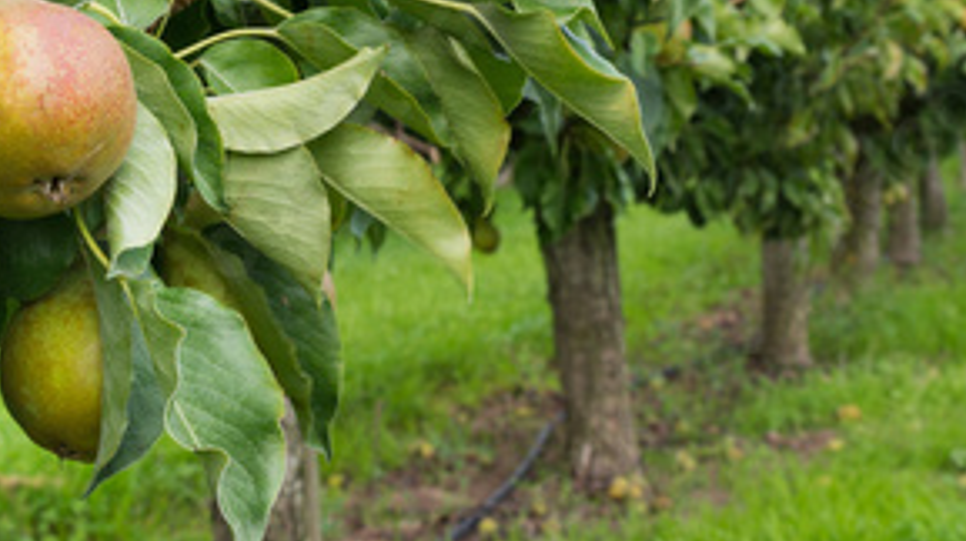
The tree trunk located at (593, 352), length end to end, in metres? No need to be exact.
About 0.5 metres, I think.
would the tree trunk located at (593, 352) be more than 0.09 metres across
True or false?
true
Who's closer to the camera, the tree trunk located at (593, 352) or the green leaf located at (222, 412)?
It's the green leaf.
